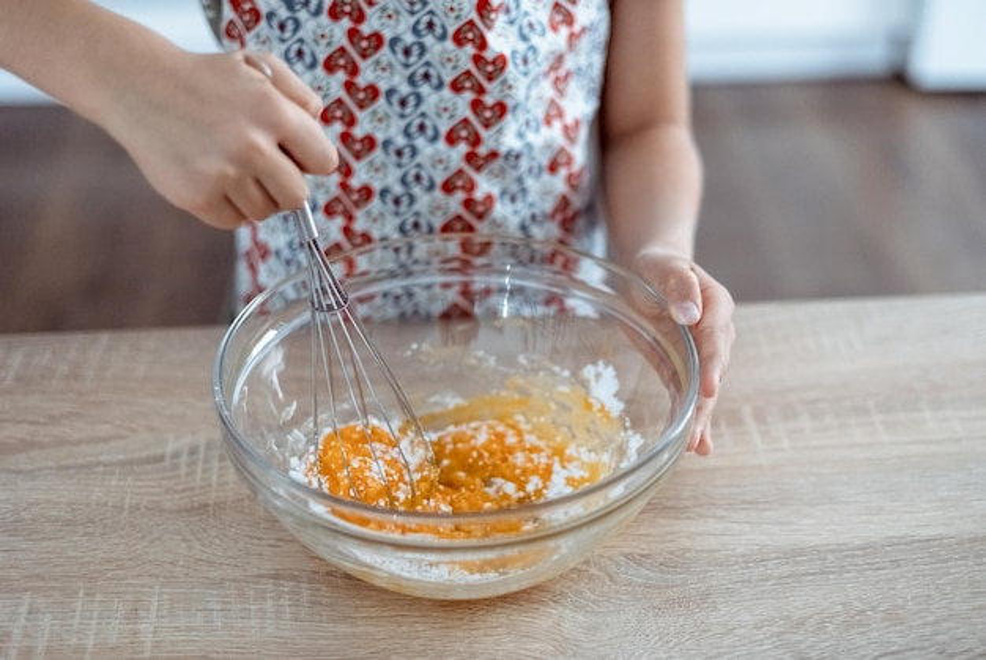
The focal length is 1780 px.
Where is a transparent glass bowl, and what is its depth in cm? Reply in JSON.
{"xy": [449, 358], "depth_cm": 96.1}
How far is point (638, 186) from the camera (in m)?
1.069
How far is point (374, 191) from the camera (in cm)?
104.1
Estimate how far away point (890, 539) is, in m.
0.846
